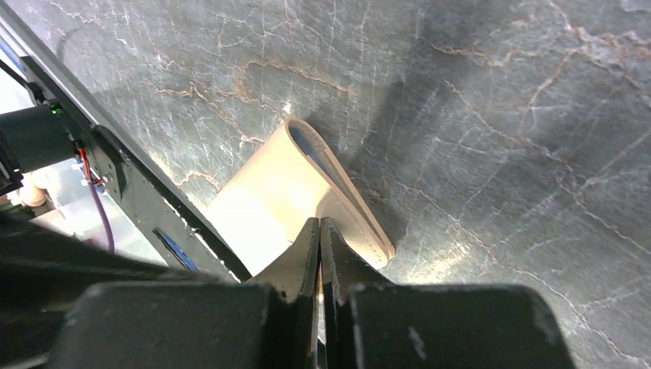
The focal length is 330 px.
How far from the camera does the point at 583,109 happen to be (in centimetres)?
8.5

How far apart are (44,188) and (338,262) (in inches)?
37.94

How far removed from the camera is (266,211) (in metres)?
0.17

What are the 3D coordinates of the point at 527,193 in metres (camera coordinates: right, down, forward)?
(0.064, 0.002, 0.104)

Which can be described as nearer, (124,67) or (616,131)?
(616,131)

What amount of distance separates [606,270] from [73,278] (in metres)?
0.17

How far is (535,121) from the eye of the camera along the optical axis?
0.09 meters

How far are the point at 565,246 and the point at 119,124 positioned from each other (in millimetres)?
340

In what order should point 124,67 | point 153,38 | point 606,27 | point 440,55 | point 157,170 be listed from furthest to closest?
point 157,170, point 124,67, point 153,38, point 440,55, point 606,27

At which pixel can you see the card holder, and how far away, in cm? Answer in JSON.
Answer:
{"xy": [269, 192], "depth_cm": 15.7}

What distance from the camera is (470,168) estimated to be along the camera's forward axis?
112 millimetres

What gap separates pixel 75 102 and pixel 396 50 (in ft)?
1.26

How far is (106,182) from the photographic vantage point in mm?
381

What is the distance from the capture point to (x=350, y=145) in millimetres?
140

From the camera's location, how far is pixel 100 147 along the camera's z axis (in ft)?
1.10

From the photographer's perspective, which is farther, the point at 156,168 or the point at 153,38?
the point at 156,168

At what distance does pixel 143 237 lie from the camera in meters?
0.40

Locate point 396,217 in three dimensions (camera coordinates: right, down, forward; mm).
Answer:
(31, 14, 142)
